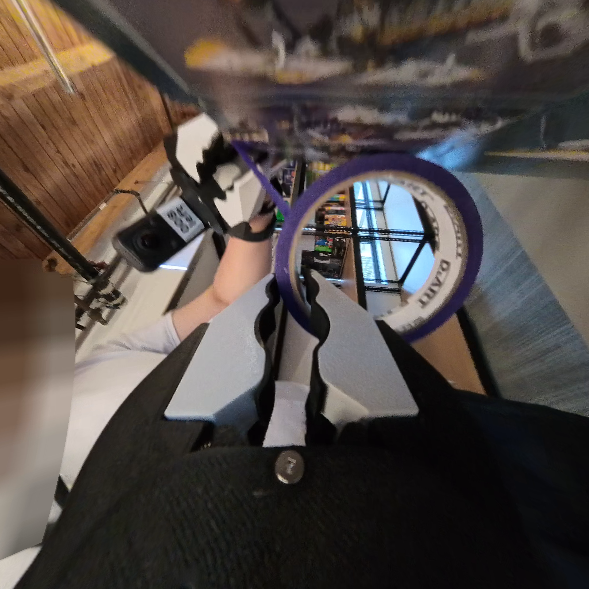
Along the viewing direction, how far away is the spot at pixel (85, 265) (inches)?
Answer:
81 inches.
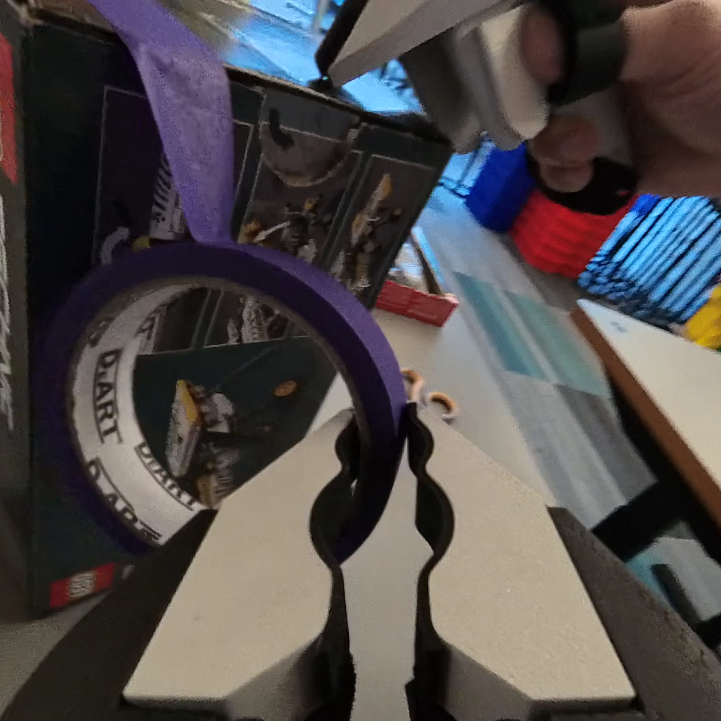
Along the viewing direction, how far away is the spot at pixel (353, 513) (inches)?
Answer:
5 inches.
